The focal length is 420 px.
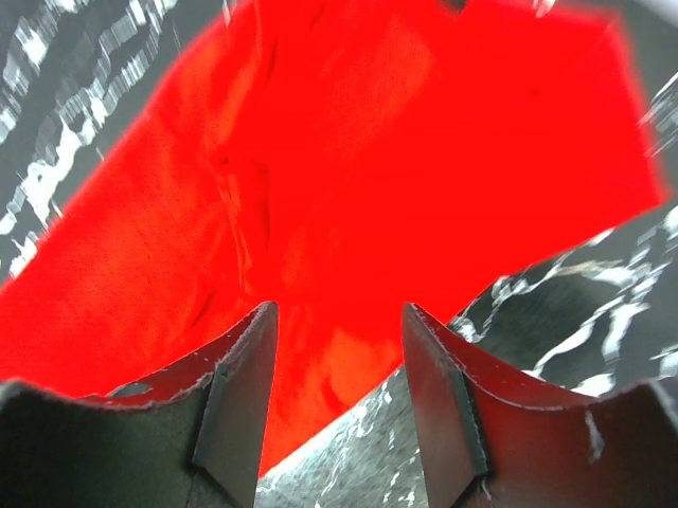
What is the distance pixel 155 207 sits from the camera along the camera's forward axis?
25.3 centimetres

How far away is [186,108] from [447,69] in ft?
0.50

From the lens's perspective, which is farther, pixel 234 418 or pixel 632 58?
pixel 632 58

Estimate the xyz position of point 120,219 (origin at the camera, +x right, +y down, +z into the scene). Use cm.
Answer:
(-14.0, -2.4, 25.8)

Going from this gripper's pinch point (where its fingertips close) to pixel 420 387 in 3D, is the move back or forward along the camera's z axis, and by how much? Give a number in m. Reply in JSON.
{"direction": "back", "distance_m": 0.031}

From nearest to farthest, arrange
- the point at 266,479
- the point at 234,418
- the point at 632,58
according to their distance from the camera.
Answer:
the point at 234,418, the point at 632,58, the point at 266,479

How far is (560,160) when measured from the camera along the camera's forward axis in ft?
0.72

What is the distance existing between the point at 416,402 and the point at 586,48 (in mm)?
212

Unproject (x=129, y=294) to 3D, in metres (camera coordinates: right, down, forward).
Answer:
(-0.135, 0.023, 0.260)

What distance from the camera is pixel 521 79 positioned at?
0.22 metres

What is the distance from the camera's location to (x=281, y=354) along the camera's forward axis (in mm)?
247

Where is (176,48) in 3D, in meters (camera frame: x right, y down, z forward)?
(-0.106, -0.134, 0.261)

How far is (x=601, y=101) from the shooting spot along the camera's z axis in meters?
0.22

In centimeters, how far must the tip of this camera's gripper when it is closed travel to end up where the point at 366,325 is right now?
9.4

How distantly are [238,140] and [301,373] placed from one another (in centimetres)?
14.1

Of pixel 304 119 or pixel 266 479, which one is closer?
pixel 304 119

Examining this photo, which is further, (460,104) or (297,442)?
(297,442)

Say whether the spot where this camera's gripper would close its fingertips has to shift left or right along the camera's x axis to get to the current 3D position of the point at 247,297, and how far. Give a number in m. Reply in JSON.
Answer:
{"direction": "left", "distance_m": 0.054}

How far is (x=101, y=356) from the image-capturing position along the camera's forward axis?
0.27 meters

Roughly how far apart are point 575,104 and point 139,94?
0.26m

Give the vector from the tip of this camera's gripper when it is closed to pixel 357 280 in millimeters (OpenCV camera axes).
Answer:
(10, -7, 86)

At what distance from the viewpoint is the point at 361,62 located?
0.23m

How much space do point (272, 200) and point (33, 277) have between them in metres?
0.18

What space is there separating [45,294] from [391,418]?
0.24 m

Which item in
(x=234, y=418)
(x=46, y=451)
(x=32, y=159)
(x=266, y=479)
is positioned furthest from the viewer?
(x=32, y=159)

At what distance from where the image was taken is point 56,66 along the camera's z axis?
0.905 feet

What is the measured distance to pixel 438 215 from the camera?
0.748 feet
